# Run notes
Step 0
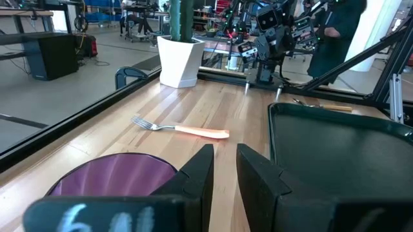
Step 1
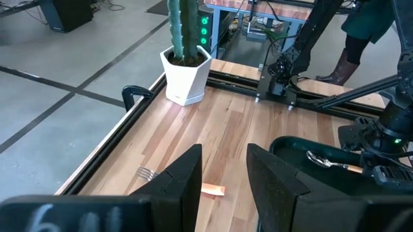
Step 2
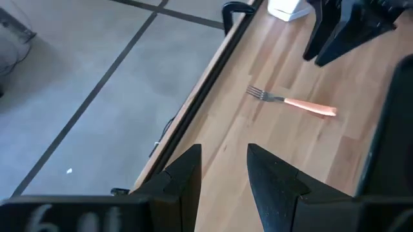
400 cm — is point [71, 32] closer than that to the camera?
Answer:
yes
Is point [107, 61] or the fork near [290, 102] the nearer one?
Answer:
fork near [290, 102]
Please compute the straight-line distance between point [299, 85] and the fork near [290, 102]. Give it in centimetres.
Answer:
5.3
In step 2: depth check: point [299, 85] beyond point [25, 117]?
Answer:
no
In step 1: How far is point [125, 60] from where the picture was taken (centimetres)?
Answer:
247.0
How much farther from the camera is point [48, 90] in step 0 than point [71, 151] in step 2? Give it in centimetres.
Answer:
101.8
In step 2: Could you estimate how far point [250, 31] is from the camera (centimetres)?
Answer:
60.5
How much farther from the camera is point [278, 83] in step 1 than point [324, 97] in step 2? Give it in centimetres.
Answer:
16.6
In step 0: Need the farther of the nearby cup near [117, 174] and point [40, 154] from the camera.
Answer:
point [40, 154]
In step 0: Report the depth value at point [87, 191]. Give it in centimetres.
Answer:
14.5
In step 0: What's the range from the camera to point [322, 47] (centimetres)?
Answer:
173.7
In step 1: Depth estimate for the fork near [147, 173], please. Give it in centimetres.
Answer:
48.0
